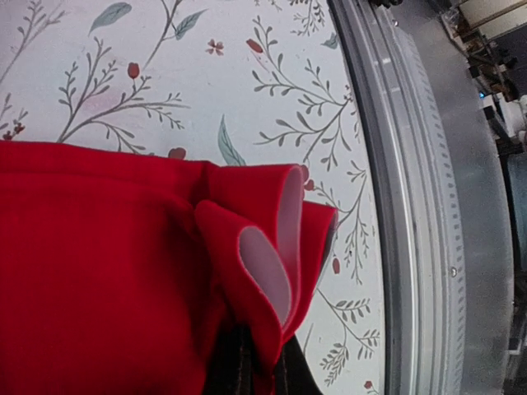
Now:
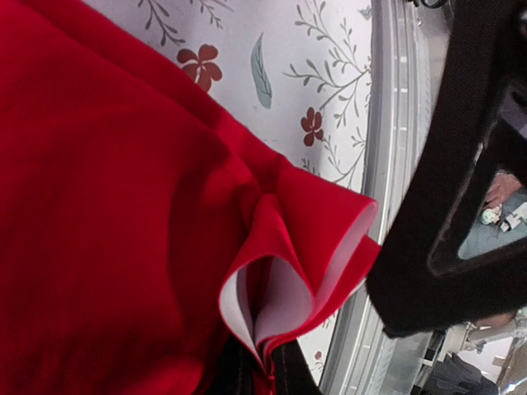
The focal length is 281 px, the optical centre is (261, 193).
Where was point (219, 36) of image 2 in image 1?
[183, 136]
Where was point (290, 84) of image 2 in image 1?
[264, 151]
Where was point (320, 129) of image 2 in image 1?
[309, 180]
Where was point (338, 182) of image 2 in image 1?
[343, 221]
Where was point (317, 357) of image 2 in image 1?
[367, 386]
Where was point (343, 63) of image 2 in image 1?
[319, 105]
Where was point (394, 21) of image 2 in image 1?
[366, 33]
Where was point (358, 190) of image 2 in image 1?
[370, 220]
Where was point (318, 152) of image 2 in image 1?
hidden
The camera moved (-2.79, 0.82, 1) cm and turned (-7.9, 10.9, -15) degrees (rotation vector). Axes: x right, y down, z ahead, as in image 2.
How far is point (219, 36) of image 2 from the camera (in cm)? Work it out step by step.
In image 1: (183, 136)
Lens distortion: too large to triangulate
Depth by eye ≈ 8.9 cm
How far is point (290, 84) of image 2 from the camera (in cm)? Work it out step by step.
In image 1: (264, 151)
Lens distortion: too large to triangulate
Depth by eye ≈ 11.6 cm
